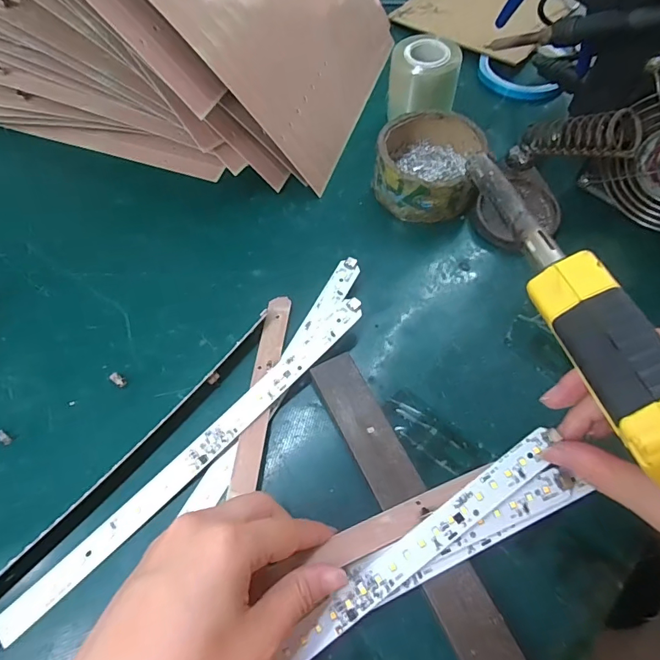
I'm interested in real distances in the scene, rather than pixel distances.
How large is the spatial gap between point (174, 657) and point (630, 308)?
0.691ft

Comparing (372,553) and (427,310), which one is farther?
(427,310)

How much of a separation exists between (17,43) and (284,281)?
30.6 centimetres

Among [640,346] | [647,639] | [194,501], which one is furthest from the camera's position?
[647,639]

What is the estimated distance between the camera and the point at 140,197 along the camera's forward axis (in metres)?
0.397

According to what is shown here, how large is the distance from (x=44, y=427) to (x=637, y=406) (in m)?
0.337

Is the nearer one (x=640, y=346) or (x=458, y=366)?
(x=640, y=346)

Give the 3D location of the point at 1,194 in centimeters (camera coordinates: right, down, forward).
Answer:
(-30.3, -12.4, 40.4)

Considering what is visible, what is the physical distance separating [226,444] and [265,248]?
0.538 feet

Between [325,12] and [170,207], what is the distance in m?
0.227

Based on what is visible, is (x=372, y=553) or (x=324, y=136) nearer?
(x=372, y=553)

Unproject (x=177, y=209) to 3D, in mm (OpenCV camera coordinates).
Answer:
(-135, -107, 389)

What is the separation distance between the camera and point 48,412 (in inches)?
11.99

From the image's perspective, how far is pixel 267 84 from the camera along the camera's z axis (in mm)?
345

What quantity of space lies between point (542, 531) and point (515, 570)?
0.092ft

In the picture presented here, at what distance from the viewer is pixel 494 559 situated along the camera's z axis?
0.259 m

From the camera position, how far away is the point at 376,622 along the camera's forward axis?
0.803ft

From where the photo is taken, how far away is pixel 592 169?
14.25 inches

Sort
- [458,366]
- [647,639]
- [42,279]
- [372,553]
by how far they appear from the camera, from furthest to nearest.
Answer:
[647,639]
[42,279]
[458,366]
[372,553]

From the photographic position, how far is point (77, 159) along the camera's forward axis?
422 mm

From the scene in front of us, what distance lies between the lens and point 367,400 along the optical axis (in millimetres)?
288

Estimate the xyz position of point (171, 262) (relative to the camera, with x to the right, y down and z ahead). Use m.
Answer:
(-0.130, -0.056, 0.361)

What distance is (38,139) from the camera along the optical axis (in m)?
0.435
